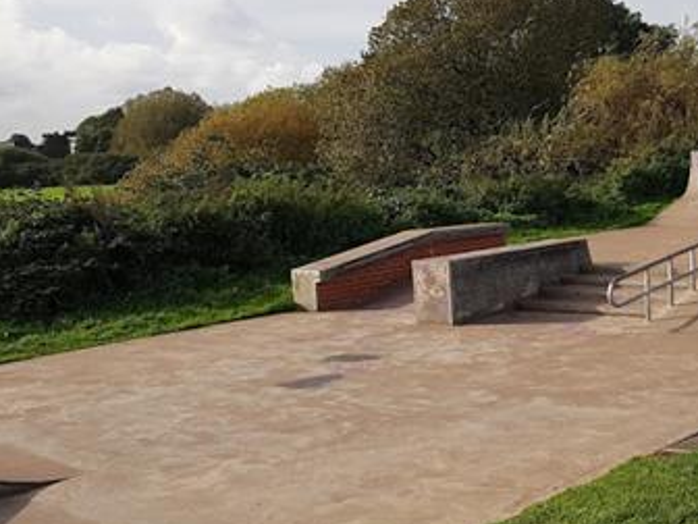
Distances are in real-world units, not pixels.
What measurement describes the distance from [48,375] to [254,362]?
2.15 meters

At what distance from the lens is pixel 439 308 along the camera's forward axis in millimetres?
12962

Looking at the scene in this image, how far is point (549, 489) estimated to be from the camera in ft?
20.4

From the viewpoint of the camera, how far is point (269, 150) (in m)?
36.1

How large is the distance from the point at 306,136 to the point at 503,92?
400 inches

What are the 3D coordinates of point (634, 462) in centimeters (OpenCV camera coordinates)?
(173, 122, 629)

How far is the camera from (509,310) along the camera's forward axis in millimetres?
13454

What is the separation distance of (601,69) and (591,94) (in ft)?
2.48

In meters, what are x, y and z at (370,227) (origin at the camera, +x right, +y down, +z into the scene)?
(0.39, -0.61, 18.96)

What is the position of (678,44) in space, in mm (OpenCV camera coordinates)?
(8485, -5619, 26726)

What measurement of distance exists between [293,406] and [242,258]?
8.13 m

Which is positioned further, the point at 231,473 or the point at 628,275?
the point at 628,275

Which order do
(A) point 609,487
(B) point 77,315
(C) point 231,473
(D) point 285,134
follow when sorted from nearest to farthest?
(A) point 609,487, (C) point 231,473, (B) point 77,315, (D) point 285,134

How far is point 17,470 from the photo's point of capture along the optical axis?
758 cm

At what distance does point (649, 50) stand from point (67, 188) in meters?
16.7

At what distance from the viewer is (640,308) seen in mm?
12378

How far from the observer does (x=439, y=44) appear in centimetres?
3072

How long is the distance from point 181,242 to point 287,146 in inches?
890

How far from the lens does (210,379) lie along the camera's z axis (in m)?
10.5

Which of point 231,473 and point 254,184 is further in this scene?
point 254,184

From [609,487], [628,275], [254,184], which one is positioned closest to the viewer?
[609,487]

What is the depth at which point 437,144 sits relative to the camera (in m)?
29.3

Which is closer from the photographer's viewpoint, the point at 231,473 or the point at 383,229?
the point at 231,473
